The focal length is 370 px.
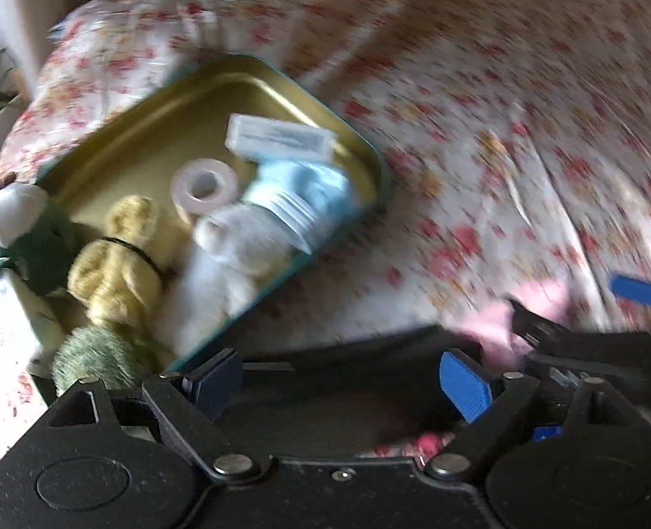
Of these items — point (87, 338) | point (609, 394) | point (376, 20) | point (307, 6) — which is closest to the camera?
point (609, 394)

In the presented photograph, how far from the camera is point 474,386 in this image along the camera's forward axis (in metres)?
0.102

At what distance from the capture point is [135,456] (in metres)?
0.057

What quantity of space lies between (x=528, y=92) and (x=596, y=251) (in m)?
0.230

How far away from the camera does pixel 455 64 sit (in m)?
0.395

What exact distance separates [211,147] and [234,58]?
94 millimetres

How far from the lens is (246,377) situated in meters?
0.192

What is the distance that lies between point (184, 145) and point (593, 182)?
41.3 cm

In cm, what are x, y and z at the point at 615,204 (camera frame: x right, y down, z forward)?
(31.2, -6.7, 30.7)

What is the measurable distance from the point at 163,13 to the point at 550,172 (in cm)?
41.8

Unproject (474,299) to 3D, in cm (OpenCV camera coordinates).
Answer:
(11.6, 2.7, 27.2)

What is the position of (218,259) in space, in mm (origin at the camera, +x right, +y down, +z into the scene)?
(-67, -4, 226)

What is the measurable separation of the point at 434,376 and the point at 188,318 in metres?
0.153

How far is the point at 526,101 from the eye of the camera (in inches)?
14.61

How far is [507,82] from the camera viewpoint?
38.8 centimetres

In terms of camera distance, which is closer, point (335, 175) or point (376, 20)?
point (335, 175)

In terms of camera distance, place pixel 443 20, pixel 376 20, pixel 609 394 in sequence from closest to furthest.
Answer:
pixel 609 394
pixel 376 20
pixel 443 20

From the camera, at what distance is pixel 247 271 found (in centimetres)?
23.1

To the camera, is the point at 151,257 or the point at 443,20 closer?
the point at 151,257

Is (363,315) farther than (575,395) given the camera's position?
Yes

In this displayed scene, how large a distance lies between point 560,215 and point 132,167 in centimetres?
38.6

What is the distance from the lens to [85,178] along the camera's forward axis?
0.885ft

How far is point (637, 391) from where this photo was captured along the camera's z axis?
11.4cm
